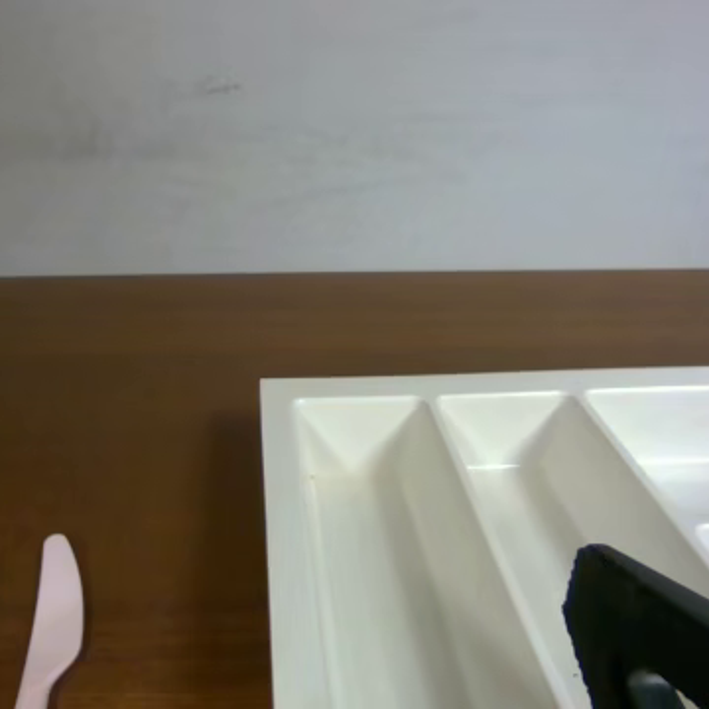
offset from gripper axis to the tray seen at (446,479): right by 87 mm; down by 121 mm
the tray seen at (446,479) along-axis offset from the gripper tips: 186 mm
